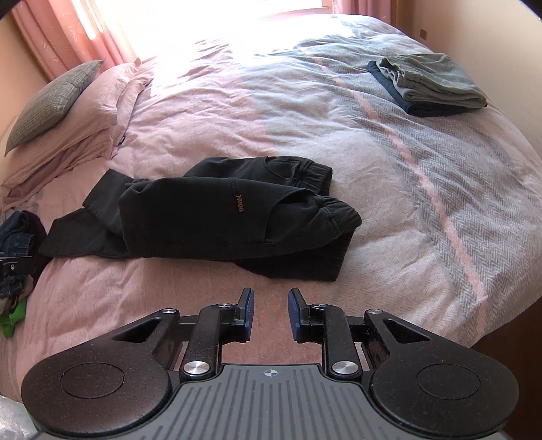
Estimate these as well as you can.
Query: Which is farther out, the surface at [82, 312] or the surface at [99, 237]?
Result: the surface at [99, 237]
Query: Which is farther out, the surface at [396, 48] or the surface at [402, 143]?
Result: the surface at [396, 48]
Query: Which is farther out, the surface at [227, 248] or the surface at [264, 176]?
Result: the surface at [264, 176]
Query: At what distance from the camera does the surface at [480, 222] appear? No need to be exact.
Result: 0.36 m
Query: Any idea how far the surface at [82, 312] is from the surface at [402, 143]? No need to be exact.
Result: 0.79 m
